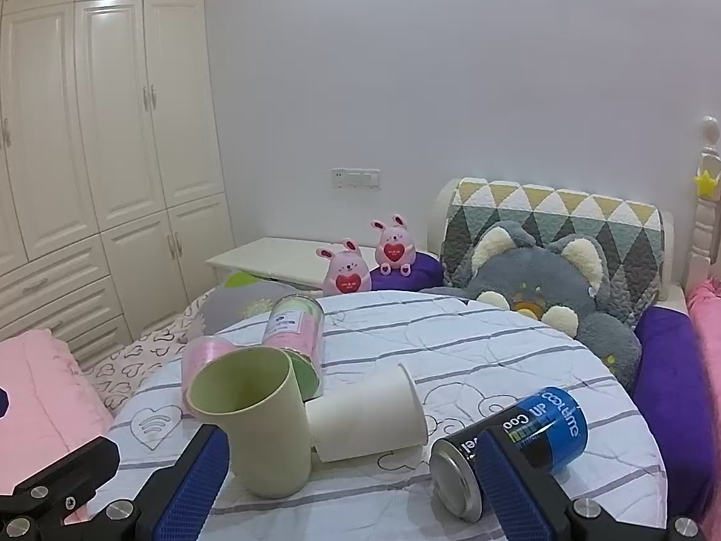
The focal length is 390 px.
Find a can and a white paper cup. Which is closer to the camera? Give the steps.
Can: pixel (547, 426), depth ≈ 24.5 cm
White paper cup: pixel (376, 415), depth ≈ 29.4 cm
Comparison: 24.5 < 29.4
Closer: can
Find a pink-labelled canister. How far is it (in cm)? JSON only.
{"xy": [292, 329], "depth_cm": 40.1}
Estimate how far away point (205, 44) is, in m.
1.66
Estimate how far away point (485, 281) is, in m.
0.97
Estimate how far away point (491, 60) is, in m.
0.97
